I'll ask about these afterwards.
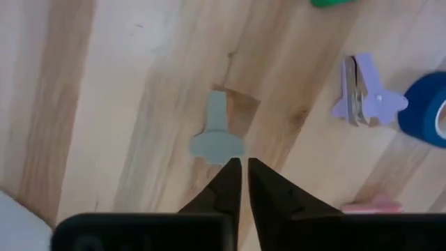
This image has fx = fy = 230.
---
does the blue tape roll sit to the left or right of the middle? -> right
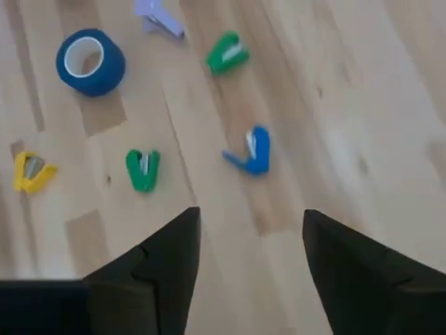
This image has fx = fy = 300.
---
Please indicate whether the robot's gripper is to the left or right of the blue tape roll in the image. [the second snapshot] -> right
